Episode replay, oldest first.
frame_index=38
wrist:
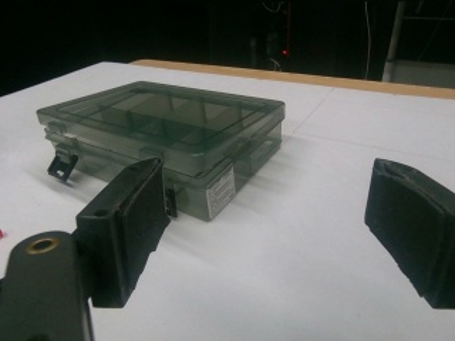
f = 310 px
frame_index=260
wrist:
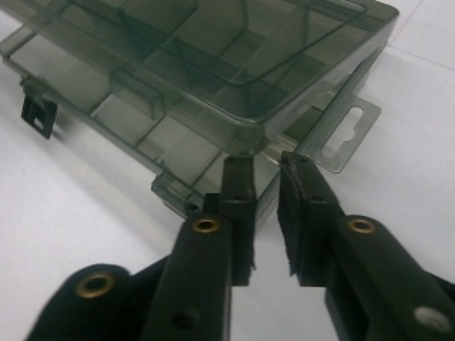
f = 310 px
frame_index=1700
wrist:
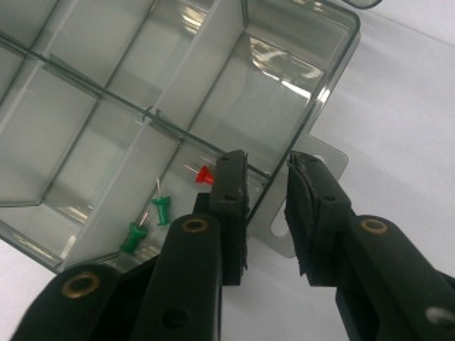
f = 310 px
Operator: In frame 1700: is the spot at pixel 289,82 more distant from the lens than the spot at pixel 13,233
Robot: Yes.
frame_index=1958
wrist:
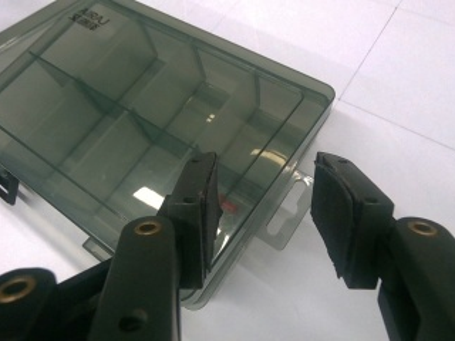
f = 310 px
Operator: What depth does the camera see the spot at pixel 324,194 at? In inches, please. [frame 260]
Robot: 3.1 inches.
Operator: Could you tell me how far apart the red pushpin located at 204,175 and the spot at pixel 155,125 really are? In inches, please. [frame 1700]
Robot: 1.3 inches.
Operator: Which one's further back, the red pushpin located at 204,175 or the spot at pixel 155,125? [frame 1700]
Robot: The red pushpin located at 204,175.
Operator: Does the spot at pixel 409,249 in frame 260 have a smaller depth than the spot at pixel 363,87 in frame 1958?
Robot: Yes.
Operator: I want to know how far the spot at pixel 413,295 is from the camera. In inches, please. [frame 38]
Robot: 6.6 inches.
